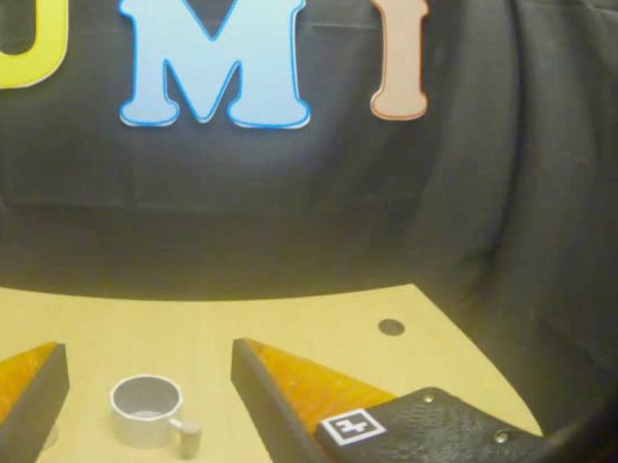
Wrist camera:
From the grey cup at (148, 411) to the desktop at (151, 314) it is 24.3 centimetres.
For the grey cup at (148, 411) versus the point at (65, 94), the deeper object is the point at (65, 94).
From the camera's viewpoint, the closer of the point at (437, 170) and the point at (101, 163) is the point at (101, 163).
